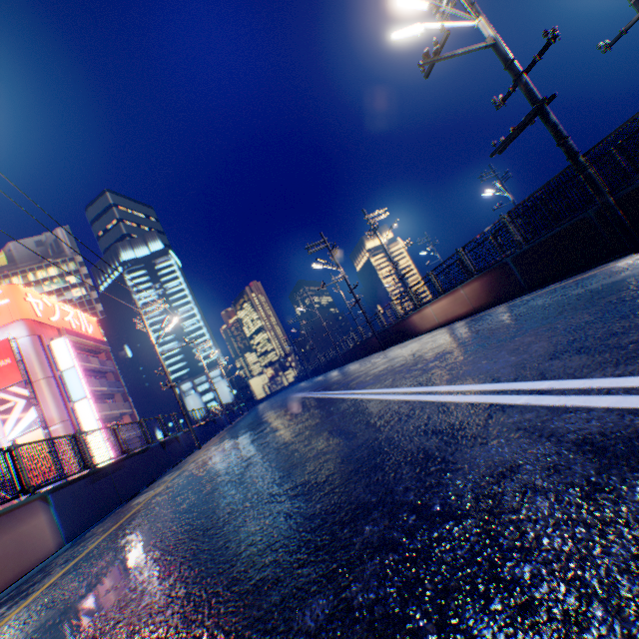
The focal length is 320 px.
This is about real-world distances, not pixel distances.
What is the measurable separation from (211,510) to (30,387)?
36.6 meters

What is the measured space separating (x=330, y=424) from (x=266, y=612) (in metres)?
3.98

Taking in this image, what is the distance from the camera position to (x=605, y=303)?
4.16 metres

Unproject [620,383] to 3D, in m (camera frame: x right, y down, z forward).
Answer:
(1.89, 0.40, 2.00)

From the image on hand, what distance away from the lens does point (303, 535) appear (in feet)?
7.09

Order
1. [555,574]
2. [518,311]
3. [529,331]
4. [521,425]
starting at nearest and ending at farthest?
[555,574] < [521,425] < [529,331] < [518,311]

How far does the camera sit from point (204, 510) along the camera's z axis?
4160 mm

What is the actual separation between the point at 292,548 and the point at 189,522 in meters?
2.59

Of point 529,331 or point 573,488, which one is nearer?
point 573,488

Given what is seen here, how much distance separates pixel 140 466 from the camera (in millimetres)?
12008

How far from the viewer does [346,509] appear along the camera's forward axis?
221 cm

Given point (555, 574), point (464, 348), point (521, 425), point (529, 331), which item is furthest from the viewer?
point (464, 348)

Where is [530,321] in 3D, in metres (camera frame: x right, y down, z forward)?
(3.62, 0.04, 5.47)

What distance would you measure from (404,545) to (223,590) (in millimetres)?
1255

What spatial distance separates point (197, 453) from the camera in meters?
15.8

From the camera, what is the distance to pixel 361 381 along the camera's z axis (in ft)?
32.0

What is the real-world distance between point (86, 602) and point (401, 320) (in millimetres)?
17974

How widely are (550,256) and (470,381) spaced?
7874 millimetres

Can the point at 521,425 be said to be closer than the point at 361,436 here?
Yes

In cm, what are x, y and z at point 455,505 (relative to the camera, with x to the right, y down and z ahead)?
(70, 96, 165)

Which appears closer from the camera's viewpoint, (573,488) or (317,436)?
(573,488)

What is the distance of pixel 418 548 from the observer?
1.48m

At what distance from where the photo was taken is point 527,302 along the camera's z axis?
27.4 ft
